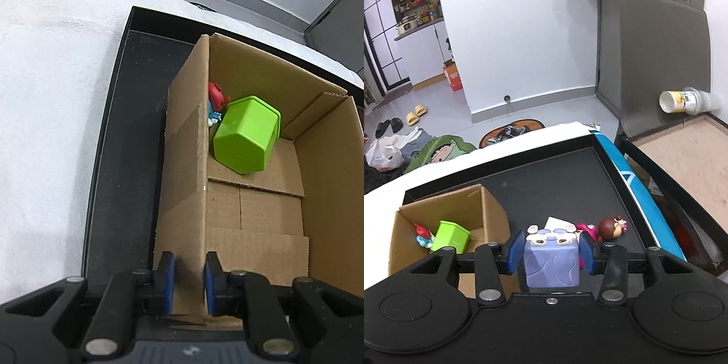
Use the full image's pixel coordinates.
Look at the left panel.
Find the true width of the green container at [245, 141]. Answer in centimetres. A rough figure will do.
The width across the green container at [245, 141] works out to 5 centimetres.
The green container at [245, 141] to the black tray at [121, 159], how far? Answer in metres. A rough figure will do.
The actual distance between the green container at [245, 141] and the black tray at [121, 159] is close to 0.10 metres.
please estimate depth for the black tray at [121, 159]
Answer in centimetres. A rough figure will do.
In camera coordinates, the black tray at [121, 159] has a depth of 25 centimetres.
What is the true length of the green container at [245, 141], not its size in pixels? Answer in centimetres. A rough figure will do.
The estimate for the length of the green container at [245, 141] is 7 centimetres.
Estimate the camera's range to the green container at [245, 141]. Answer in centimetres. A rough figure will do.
The green container at [245, 141] appears at a camera distance of 24 centimetres.
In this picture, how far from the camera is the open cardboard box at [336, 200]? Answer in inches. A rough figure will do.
The open cardboard box at [336, 200] appears at a camera distance of 10 inches.
